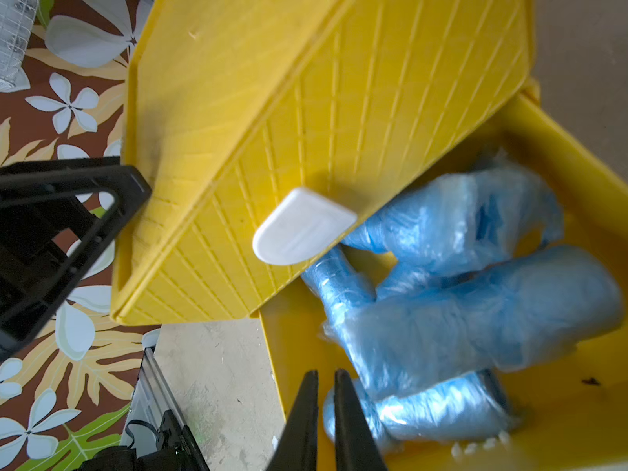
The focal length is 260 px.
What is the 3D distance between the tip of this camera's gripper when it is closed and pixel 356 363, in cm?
1.8

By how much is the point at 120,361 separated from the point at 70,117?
511 millimetres

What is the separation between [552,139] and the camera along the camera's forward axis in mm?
96

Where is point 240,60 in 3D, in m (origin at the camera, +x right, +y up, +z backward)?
(-0.025, 0.057, -0.092)

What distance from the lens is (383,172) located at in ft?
0.327

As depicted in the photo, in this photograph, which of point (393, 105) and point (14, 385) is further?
point (14, 385)

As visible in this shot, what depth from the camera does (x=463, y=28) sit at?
2.75 inches

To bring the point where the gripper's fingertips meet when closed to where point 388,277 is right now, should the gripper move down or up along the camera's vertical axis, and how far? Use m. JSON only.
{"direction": "up", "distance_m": 0.030}

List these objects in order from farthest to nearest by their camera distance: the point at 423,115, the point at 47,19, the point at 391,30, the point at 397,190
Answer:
the point at 47,19 > the point at 397,190 > the point at 423,115 > the point at 391,30

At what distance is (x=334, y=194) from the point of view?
0.327ft

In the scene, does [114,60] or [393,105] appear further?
[114,60]

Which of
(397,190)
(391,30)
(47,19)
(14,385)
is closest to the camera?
(391,30)

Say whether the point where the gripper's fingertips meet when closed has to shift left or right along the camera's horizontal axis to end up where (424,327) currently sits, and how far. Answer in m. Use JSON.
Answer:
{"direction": "right", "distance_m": 0.040}

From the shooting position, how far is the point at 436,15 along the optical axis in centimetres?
6.5

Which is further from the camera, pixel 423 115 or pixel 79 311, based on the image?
pixel 79 311

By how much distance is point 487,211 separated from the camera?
0.104m

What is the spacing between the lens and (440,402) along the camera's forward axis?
0.125 metres

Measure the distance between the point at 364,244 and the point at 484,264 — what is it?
0.069 meters

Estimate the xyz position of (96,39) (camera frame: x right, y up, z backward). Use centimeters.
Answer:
(-41.6, 35.2, -52.1)

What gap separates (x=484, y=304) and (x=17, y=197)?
0.629 ft

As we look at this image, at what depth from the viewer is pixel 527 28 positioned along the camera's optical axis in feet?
0.246

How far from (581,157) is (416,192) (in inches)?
2.19

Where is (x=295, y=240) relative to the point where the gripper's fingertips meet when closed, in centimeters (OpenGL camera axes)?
(-1.1, 4.9, -0.6)

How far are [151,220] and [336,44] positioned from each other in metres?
0.110

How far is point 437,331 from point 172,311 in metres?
0.123

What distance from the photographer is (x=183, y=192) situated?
0.106 meters

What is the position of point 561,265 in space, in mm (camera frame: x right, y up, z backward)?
(97, -11, -100)
